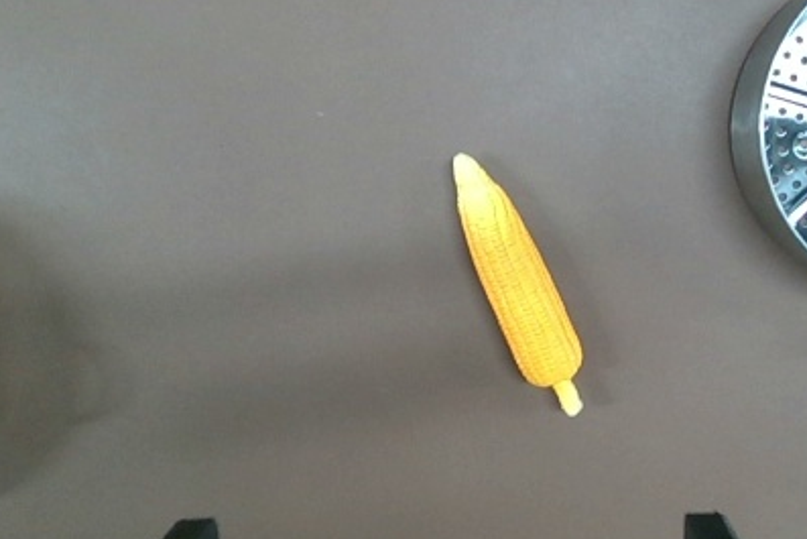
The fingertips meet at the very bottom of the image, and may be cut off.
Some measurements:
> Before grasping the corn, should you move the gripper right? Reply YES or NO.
YES.
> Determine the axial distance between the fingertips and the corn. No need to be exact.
40 cm.
